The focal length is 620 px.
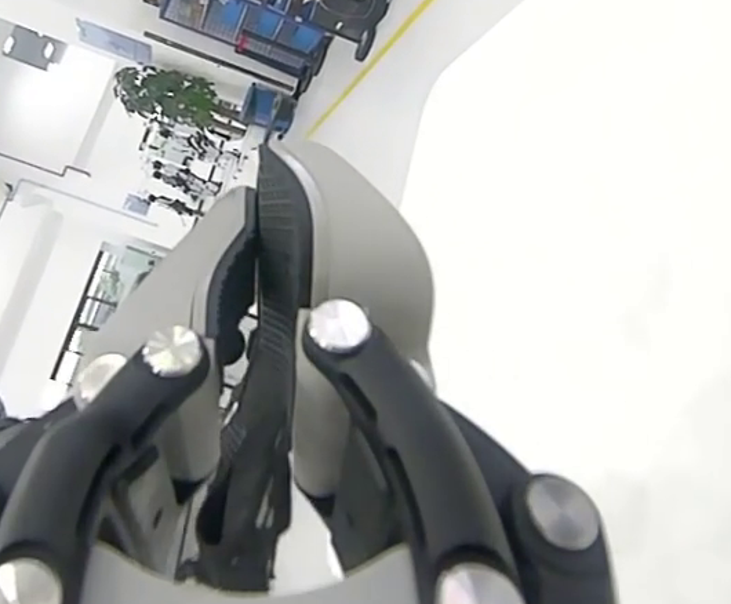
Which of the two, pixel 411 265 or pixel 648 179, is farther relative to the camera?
pixel 648 179

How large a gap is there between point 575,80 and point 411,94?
259.7 centimetres

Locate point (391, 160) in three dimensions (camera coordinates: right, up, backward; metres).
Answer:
(0.105, 0.708, -2.979)

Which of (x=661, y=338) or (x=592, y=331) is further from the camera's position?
(x=592, y=331)

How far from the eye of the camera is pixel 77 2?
4382 millimetres

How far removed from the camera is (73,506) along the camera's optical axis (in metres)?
0.068

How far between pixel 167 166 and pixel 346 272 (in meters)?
7.066

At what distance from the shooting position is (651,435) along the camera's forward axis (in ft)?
1.214

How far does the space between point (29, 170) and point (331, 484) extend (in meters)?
7.801

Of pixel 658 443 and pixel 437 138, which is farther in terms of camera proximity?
pixel 437 138

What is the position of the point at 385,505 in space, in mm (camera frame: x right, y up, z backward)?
(1, -24, -84)

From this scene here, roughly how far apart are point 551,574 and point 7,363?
7616mm

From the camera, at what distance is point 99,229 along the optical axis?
6.894 meters

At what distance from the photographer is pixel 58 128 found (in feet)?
21.681

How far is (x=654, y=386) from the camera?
375mm

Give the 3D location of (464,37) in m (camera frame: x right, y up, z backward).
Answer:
(0.415, 1.146, -2.573)

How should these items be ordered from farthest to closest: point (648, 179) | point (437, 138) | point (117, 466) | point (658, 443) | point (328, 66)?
point (328, 66), point (437, 138), point (648, 179), point (658, 443), point (117, 466)

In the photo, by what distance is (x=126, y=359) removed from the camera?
89 millimetres

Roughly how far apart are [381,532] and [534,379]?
39.7cm

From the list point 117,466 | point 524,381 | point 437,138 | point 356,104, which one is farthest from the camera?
point 356,104

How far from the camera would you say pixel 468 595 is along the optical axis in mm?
67

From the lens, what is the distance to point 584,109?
492 millimetres
